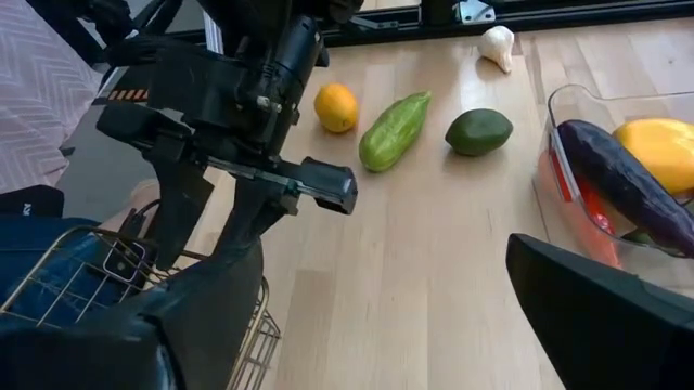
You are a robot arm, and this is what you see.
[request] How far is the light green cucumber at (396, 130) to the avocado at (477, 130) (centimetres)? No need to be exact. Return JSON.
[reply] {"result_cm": 9}
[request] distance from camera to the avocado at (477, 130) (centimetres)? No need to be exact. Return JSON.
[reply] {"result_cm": 40}
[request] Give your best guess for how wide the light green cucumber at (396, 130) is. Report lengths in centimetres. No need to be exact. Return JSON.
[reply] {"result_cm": 5}
